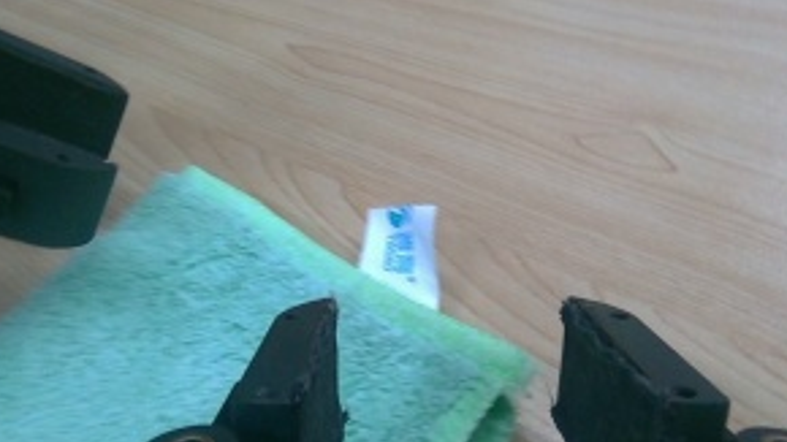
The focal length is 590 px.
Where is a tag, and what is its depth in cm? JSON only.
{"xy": [402, 253], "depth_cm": 15.0}
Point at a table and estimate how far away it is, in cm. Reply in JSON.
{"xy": [777, 150], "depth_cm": 16.9}
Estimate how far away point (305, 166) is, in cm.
19.3
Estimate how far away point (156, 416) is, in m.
0.134
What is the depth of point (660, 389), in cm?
6.8
